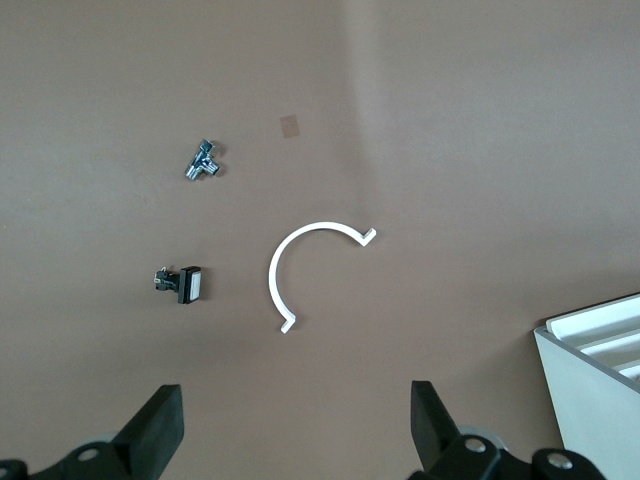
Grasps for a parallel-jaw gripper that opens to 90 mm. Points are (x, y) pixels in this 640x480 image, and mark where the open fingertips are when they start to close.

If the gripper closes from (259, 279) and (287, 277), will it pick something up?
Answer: Yes

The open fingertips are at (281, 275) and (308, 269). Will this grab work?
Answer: No

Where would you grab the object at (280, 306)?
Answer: [[263, 285], [283, 284]]

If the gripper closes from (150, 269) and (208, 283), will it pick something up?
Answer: Yes

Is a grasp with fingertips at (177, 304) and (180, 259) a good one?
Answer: Yes

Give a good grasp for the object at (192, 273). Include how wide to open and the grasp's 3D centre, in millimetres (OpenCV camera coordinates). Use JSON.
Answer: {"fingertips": [[181, 310], [187, 253]], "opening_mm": 86, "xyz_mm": [-204, 56, 569]}

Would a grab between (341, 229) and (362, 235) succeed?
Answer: No

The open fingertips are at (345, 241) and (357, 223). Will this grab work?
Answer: Yes

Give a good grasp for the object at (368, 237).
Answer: [[350, 245], [354, 220]]

